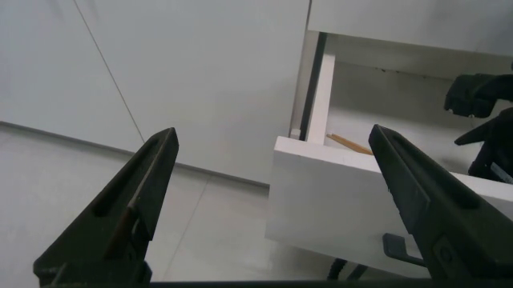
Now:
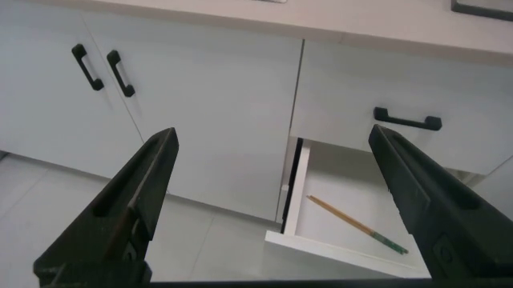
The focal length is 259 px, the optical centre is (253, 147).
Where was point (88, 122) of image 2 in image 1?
[30, 35]
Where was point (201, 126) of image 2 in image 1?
[177, 16]
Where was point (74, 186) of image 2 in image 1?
[39, 152]
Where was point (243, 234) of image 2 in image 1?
[241, 207]
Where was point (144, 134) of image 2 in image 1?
[104, 48]
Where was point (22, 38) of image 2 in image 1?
out of view
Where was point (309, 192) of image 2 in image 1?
[331, 131]
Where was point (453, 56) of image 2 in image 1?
out of view
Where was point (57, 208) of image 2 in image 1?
[15, 176]
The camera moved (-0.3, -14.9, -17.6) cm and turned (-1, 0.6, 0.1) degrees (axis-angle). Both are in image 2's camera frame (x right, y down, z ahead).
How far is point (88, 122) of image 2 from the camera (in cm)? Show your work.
Same point in image 1: (30, 35)
Lens distortion: small
Corrected for the turn = (30, 35) rotated by (1, -0.6, -0.1) degrees = (23, 29)
Disparity in y = 29 - 122 = -93 px
Pixels from centre = 29 - 147 = -118 px
Depth = (focal length · move down - pixels from centre · move ahead) / disparity = (259 · (-14.9) - (-118) · (-17.6)) / (-93) = (-3859.1 - 2076.8) / (-93) = -5935.9 / (-93) = 63.8 cm
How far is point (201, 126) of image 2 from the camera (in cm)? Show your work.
Same point in image 1: (177, 16)
Lens distortion: small
Corrected for the turn = (177, 16) rotated by (1, -0.6, -0.1) degrees = (173, 10)
Disparity in y = 10 - 126 = -116 px
Pixels from centre = 10 - 147 = -137 px
Depth = (focal length · move down - pixels from centre · move ahead) / disparity = (259 · (-14.9) - (-137) · (-17.6)) / (-116) = (-3859.1 - 2411.2) / (-116) = -6270.3 / (-116) = 54.1 cm
